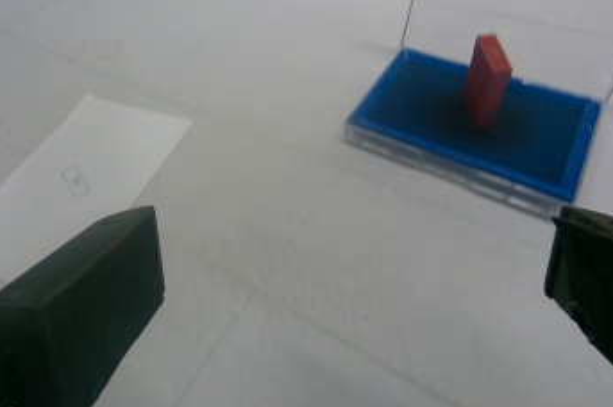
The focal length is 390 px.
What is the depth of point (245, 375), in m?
0.182
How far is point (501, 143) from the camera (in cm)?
22.7
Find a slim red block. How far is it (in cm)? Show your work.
Position in the image: (490, 70)
Edge pixels: (476, 125), (497, 40)
Size in the image = sqrt((497 - 476)^2 + (125 - 40)^2) = 88 px
True size: about 4.8 cm
Distance = focal length * true size / size in the image = 390 * 4.8 / 88 = 21.3 cm
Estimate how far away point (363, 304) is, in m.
0.196
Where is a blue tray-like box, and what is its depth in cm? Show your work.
Position in the image: (528, 152)
Edge pixels: (367, 96), (582, 161)
Size in the image = sqrt((582 - 367)^2 + (161 - 96)^2) = 225 px
True size: about 13.1 cm
Distance = focal length * true size / size in the image = 390 * 13.1 / 225 = 22.7 cm
